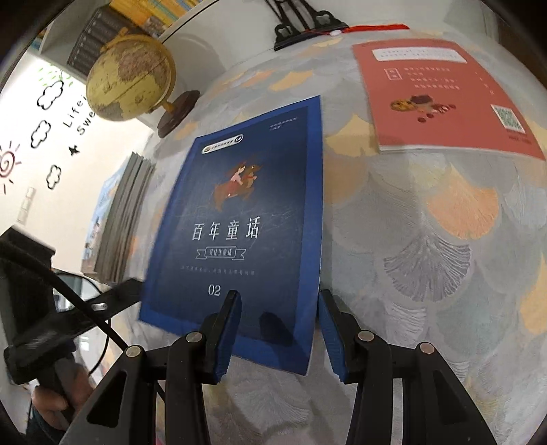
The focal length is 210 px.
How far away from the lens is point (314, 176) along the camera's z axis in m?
0.143

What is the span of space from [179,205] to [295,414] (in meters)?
0.218

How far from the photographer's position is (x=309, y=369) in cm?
10.8

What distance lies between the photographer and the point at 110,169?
3.985ft

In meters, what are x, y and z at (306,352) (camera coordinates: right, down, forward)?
(0.017, 0.063, 0.110)

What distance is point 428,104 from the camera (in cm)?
11.0

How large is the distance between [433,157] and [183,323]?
8.96 inches

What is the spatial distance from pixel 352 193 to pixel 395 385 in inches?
4.72

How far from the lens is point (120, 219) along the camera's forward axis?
26.8cm

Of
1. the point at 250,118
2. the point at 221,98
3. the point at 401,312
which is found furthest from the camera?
the point at 221,98

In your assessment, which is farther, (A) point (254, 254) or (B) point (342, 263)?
(A) point (254, 254)

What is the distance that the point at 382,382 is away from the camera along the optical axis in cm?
5.0

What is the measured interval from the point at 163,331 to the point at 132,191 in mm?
242

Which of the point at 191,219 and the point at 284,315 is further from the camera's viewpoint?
the point at 191,219

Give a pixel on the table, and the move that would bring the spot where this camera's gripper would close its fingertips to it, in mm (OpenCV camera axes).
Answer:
(444, 274), offset (91, -19, -42)

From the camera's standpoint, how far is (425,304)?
8.8cm

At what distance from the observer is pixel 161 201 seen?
0.829 feet

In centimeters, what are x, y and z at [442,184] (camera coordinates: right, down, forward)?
(10.4, -3.6, 9.8)
